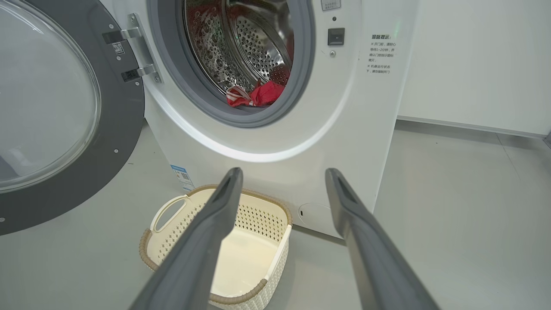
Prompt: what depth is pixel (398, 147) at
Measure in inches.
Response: I'd say 34.1 in.

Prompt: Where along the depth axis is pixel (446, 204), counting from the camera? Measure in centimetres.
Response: Roughly 62.2 cm.

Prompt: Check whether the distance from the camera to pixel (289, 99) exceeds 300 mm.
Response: yes

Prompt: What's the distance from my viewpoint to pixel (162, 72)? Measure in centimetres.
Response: It's roughly 46.3 cm from the lens.

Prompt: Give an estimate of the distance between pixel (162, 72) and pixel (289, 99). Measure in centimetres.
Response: Somewhere around 30.0 cm.

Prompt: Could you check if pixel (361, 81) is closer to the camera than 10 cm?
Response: no

